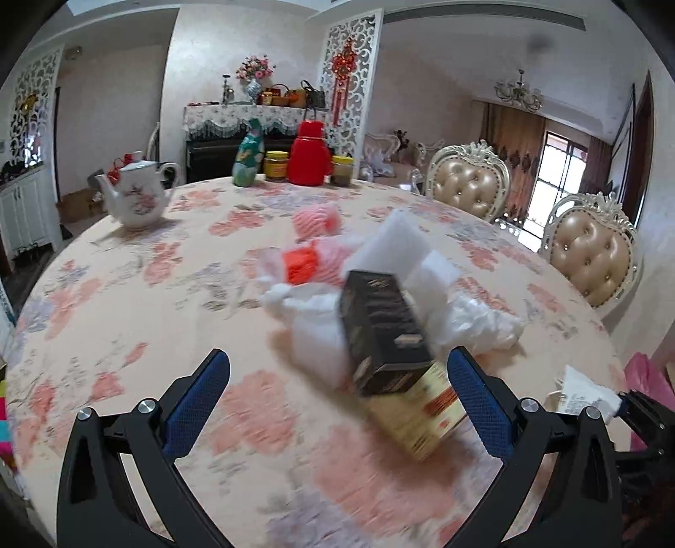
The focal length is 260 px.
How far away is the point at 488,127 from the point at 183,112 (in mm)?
5632

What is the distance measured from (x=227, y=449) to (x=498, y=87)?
4409 mm

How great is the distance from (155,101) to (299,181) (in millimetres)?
3179

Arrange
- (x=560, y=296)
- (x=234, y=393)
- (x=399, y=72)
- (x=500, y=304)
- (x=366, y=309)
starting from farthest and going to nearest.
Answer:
(x=399, y=72), (x=560, y=296), (x=500, y=304), (x=234, y=393), (x=366, y=309)

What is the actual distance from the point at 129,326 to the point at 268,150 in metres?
2.403

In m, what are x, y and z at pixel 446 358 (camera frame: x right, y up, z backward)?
(0.106, -0.079, -0.235)

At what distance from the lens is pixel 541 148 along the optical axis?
3.498 metres

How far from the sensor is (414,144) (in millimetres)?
3825

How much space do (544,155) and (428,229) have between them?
17.379ft

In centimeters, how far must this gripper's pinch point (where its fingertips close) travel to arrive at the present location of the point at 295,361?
12.5

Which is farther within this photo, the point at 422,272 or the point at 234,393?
the point at 422,272

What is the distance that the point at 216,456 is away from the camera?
143 millimetres

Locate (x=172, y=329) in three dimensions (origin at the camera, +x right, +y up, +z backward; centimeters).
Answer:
(-18.5, -5.6, -24.2)

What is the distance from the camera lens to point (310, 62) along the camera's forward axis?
7.472 feet

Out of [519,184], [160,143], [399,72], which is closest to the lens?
[160,143]

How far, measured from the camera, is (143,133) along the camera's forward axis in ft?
7.318

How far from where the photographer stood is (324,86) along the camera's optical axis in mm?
2410

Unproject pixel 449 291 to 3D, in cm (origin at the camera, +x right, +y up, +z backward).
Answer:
(11.2, -1.3, -24.9)

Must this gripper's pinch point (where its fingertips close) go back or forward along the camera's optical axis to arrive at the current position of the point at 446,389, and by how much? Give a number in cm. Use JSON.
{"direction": "forward", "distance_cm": 3.7}

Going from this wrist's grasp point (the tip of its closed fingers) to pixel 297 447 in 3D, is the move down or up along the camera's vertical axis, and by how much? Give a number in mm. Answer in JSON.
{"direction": "down", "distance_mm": 93}

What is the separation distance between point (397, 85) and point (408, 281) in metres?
4.208

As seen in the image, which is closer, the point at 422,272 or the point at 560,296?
the point at 422,272

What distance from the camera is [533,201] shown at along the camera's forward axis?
4007 millimetres

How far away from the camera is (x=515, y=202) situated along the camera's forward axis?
4.339 meters

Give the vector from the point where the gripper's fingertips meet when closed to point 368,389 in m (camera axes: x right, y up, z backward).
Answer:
(0.018, -0.033, -0.018)

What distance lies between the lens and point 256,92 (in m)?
2.039

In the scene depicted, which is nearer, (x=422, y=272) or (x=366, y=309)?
(x=366, y=309)
